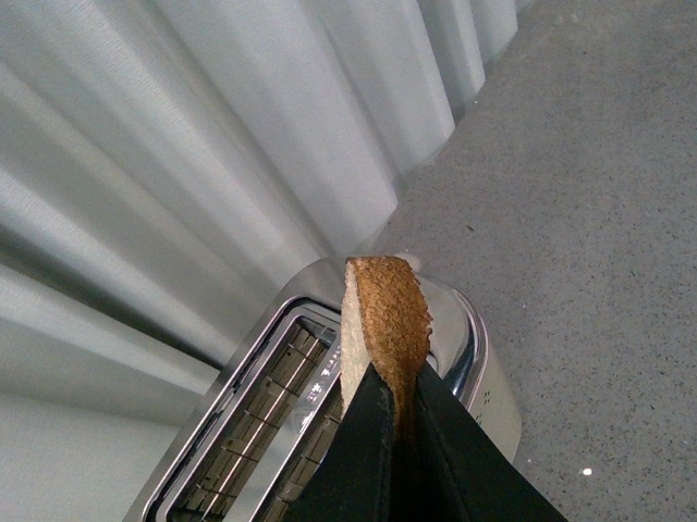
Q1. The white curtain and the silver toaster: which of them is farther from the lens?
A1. the white curtain

